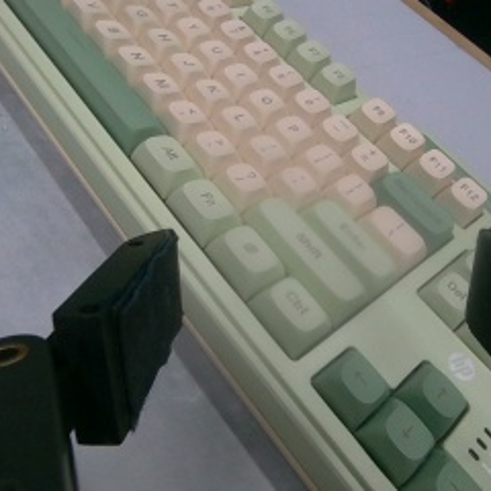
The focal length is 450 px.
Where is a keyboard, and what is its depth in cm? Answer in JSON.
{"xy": [226, 138], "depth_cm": 17.2}
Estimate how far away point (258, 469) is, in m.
0.132
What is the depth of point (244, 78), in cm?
19.8
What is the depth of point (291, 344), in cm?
13.4
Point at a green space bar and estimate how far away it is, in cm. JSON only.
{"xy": [123, 113], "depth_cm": 16.3}
